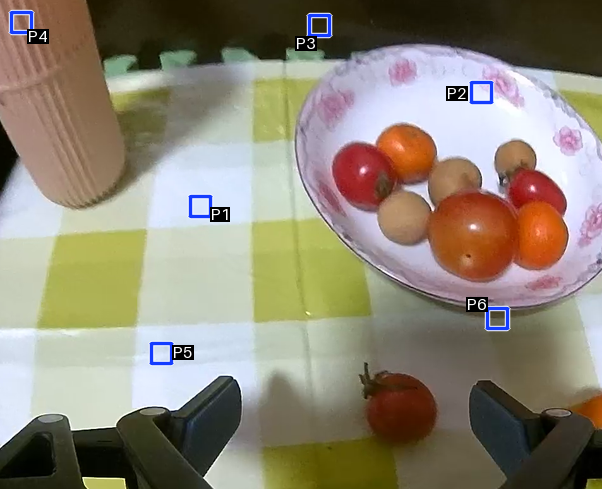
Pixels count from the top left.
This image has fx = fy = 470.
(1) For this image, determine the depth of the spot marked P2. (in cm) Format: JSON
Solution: {"estimate_cm": 28.3}
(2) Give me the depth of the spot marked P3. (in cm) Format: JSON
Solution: {"estimate_cm": 31.0}
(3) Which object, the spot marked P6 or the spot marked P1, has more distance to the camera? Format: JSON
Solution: {"estimate": "spot marked P1"}
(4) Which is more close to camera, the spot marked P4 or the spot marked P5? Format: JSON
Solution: {"estimate": "spot marked P4"}
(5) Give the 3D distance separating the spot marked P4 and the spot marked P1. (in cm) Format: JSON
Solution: {"estimate_cm": 13.7}
